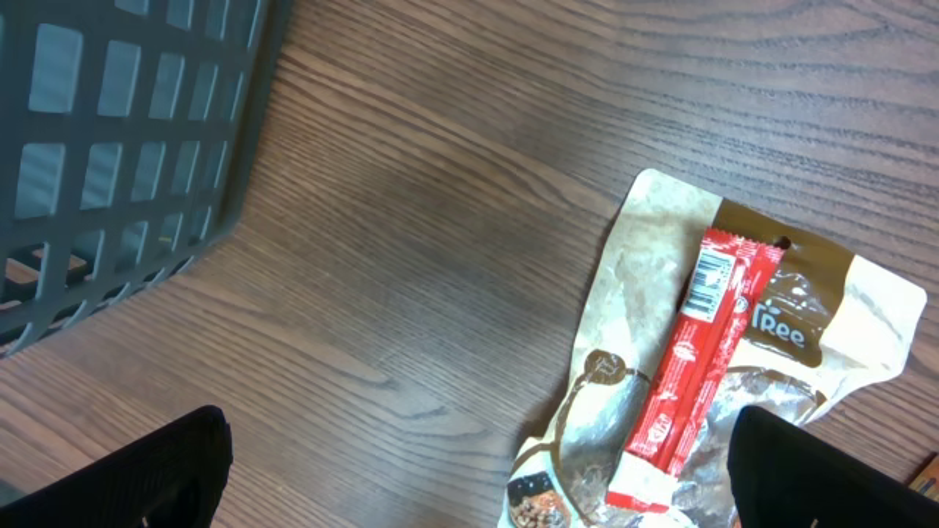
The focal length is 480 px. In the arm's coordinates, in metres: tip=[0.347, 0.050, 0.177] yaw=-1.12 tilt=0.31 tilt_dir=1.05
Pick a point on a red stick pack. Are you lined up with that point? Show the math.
Red stick pack: at (738, 261)
Where the gripper would land: (528, 262)
Error right in the picture ~ 0.097 m
Error up in the picture ~ 0.013 m
Picture right, in the arm's axes = (cos(yaw), sin(yaw)) = (cos(-1.12), sin(-1.12)) = (0.436, -0.900)
Picture up, in the arm's axes = (-sin(yaw), cos(yaw)) = (0.900, 0.436)
Move = error right * picture right + error up * picture up = 0.097 * (0.436, -0.900) + 0.013 * (0.900, 0.436) = (0.054, -0.082) m
New position = tip + move = (0.347, 0.050) + (0.054, -0.082) = (0.401, -0.032) m
Length of the move = sqrt(0.054**2 + (-0.082)**2) = 0.098 m
Lined up (within 0.02 m)? 0.098 >= 0.02, so no
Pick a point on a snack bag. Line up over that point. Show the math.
Snack bag: at (832, 316)
Where the gripper would land: (528, 262)
Error right in the picture ~ 0.149 m
Error up in the picture ~ -0.016 m
Picture right, in the arm's axes = (cos(yaw), sin(yaw)) = (cos(-1.12), sin(-1.12)) = (0.436, -0.900)
Picture up, in the arm's axes = (-sin(yaw), cos(yaw)) = (0.900, 0.436)
Move = error right * picture right + error up * picture up = 0.149 * (0.436, -0.900) + (-0.016) * (0.900, 0.436) = (0.051, -0.141) m
New position = tip + move = (0.347, 0.050) + (0.051, -0.141) = (0.398, -0.091) m
Length of the move = sqrt(0.051**2 + (-0.141)**2) = 0.150 m
Lined up already (within 0.02 m)? 0.150 >= 0.02, so no
